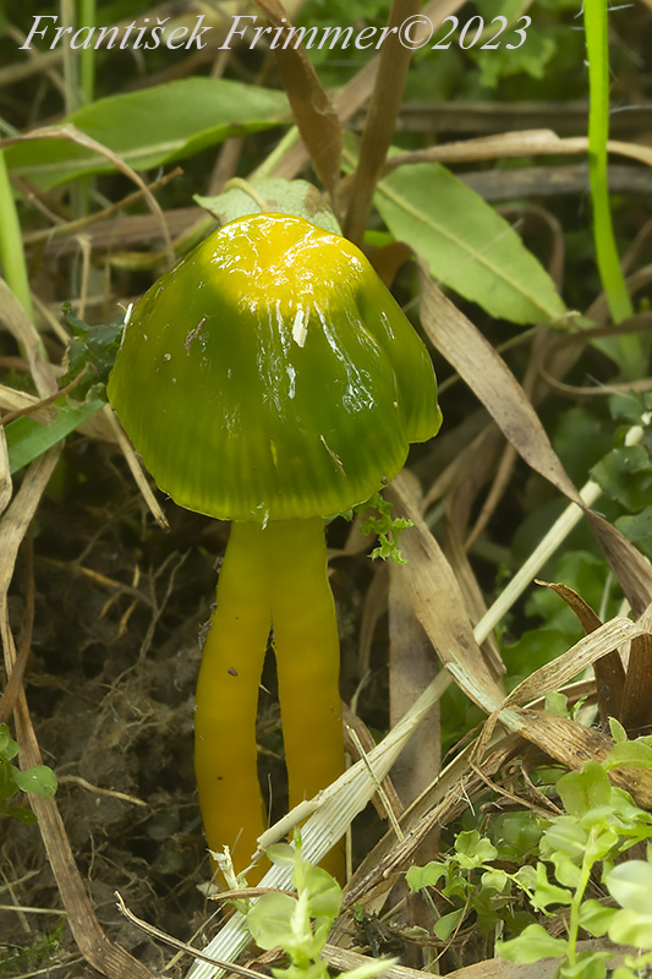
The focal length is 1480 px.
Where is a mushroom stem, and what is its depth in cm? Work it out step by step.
Position in the image: (236, 672)
Edge pixels: (253, 875), (285, 520)
Span in the image = sqrt((285 - 253)^2 + (875 - 520)^2) = 356 px
Actual span ≈ 2.7 cm
Distance = focal length * actual span / span in the image = 1480 * 2.7 / 356 = 11.2 cm
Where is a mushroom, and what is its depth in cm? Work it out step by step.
Position in the image: (269, 458)
Edge pixels: (240, 869), (279, 218)
Span in the image = sqrt((279 - 240)^2 + (869 - 218)^2) = 652 px
Actual span ≈ 4.5 cm
Distance = focal length * actual span / span in the image = 1480 * 4.5 / 652 = 10.2 cm
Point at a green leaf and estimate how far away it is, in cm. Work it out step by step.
Position in the image: (466, 244)
Edge pixels: (390, 175), (559, 317)
Span in the image = sqrt((559 - 390)^2 + (317 - 175)^2) = 221 px
Actual span ≈ 2.2 cm
Distance = focal length * actual span / span in the image = 1480 * 2.2 / 221 = 14.7 cm
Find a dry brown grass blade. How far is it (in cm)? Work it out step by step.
Position in the image: (409, 690)
Edge pixels: (396, 565), (418, 793)
Span in the image = sqrt((418 - 396)^2 + (793 - 565)^2) = 229 px
Actual span ≈ 1.9 cm
Distance = focal length * actual span / span in the image = 1480 * 1.9 / 229 = 12.3 cm
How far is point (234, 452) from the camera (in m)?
0.100
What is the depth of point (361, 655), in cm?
13.5
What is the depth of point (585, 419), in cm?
15.1
